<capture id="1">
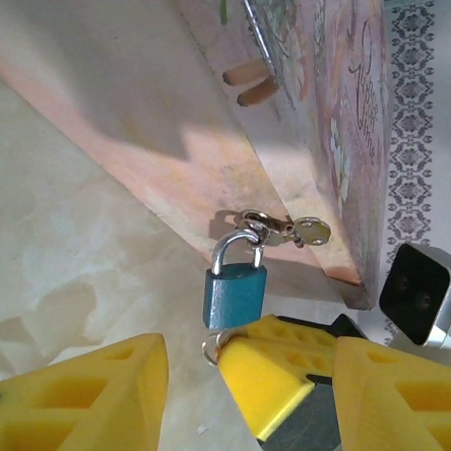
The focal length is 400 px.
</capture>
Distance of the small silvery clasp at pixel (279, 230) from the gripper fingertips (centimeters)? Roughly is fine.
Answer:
7
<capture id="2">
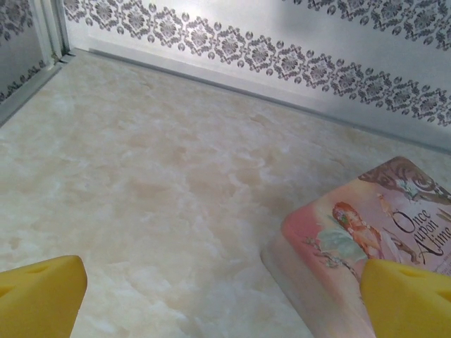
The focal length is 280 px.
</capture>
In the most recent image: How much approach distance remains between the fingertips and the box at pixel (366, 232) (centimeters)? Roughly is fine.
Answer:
16
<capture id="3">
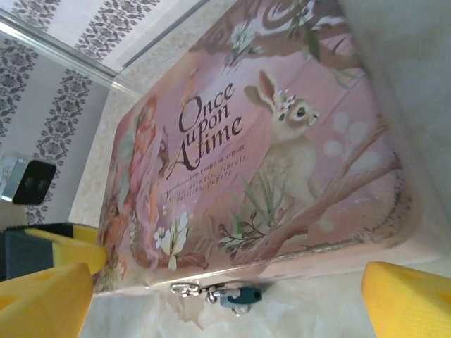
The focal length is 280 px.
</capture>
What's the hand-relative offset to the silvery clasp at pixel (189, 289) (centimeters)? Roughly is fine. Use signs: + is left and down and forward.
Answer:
2, 6, 4
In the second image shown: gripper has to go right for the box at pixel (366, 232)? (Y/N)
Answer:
Y.
